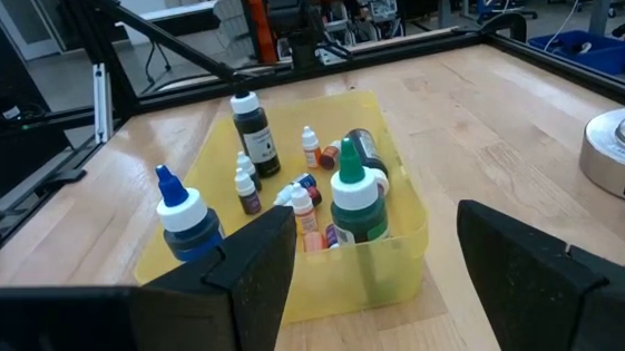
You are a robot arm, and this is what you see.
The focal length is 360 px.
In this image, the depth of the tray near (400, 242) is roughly 20.1 centimetres.
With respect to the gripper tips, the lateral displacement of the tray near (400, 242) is 2.1 centimetres to the right.
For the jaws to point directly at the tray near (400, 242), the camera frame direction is down.
